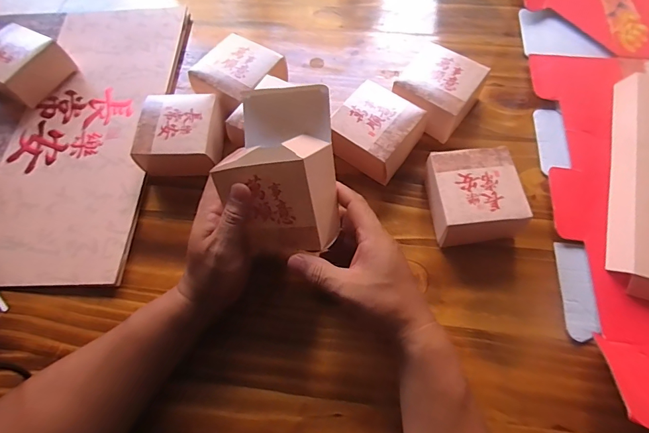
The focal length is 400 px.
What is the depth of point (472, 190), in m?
0.40
